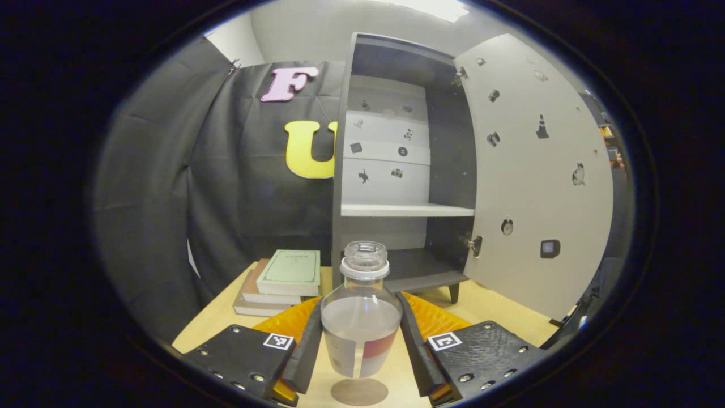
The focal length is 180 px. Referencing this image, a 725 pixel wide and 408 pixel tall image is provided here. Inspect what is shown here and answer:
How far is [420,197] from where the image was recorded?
73.9 centimetres

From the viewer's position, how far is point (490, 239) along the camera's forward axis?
389 millimetres

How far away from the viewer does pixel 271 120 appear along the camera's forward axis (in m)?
0.78

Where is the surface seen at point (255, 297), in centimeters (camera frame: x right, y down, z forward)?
(-31.8, 31.1, 41.8)

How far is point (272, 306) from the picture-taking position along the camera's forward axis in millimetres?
429

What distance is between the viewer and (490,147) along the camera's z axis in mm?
389

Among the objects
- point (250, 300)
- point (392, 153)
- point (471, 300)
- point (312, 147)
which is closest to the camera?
point (250, 300)

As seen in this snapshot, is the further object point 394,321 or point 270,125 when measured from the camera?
point 270,125

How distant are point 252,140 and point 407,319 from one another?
39.80 inches

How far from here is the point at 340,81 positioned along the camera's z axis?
90.3 centimetres

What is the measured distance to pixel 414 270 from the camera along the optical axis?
0.50 metres

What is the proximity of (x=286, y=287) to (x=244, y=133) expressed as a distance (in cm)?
87.6

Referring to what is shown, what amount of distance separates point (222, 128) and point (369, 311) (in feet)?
3.80

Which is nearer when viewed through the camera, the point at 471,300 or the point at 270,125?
the point at 471,300

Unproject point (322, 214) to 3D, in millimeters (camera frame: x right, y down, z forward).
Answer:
(-179, 40, 842)

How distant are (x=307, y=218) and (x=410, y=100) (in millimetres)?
812

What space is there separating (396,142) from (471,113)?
0.34 metres

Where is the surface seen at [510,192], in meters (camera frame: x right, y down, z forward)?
(0.371, -0.041, 0.332)

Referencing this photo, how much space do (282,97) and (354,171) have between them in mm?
752

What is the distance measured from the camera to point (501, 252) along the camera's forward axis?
34.3 cm

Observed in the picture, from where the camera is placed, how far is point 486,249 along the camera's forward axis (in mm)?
398

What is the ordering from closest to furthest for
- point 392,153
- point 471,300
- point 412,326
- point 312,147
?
point 412,326 → point 471,300 → point 392,153 → point 312,147

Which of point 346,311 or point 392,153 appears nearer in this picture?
point 346,311
